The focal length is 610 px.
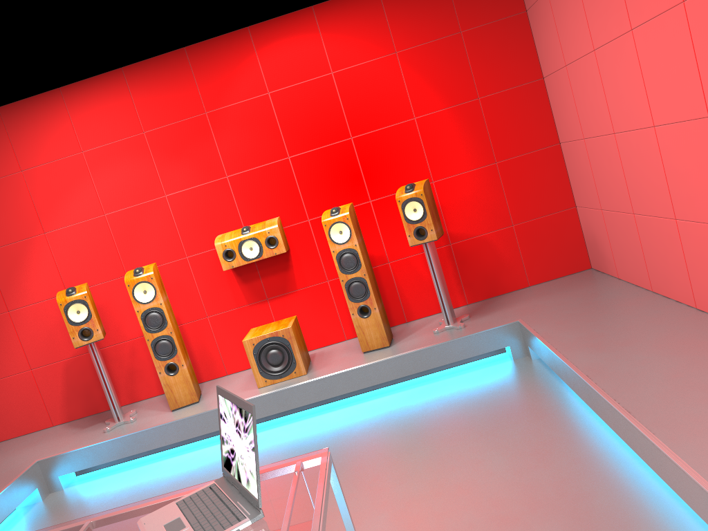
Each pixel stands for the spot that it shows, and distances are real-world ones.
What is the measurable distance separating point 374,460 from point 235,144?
261 centimetres

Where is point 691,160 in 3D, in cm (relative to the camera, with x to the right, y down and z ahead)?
(160, -50, 291)

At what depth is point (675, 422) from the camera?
2255 millimetres

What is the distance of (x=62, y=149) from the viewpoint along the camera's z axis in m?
4.68

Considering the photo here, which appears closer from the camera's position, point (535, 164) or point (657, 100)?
point (657, 100)

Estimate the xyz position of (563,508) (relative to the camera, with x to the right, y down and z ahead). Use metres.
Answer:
(0.81, 0.94, 2.37)

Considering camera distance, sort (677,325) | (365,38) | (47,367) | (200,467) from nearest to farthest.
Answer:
(677,325) < (200,467) < (365,38) < (47,367)

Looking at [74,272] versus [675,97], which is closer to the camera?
[675,97]

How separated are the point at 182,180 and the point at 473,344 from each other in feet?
8.20

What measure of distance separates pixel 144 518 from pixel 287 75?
3.58 meters

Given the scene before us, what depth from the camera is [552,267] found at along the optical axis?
4.78 meters

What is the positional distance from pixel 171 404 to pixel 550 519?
289 cm

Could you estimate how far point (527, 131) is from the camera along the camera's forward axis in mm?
4629

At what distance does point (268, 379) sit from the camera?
14.1ft

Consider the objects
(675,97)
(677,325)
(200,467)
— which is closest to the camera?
(675,97)

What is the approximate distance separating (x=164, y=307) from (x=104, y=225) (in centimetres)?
97

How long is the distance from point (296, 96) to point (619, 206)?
241 centimetres

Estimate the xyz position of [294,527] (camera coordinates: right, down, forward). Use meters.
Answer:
(-0.14, 0.63, 1.47)

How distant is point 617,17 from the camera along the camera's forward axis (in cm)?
320

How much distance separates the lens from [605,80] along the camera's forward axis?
356 cm

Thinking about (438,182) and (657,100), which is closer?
(657,100)

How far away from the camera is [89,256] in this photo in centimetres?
480

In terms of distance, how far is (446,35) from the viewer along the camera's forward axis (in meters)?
4.54
